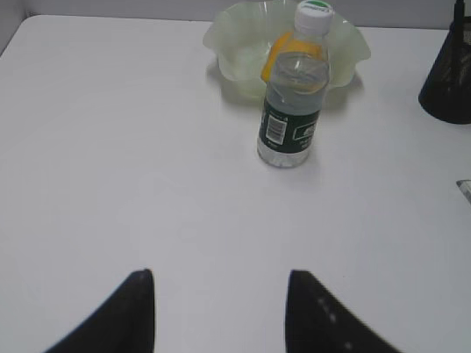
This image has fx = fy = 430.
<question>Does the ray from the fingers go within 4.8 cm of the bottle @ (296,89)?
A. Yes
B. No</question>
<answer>B.</answer>
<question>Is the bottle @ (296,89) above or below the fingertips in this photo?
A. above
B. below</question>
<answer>A.</answer>
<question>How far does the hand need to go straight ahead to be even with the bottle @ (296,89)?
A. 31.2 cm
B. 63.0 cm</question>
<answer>A.</answer>
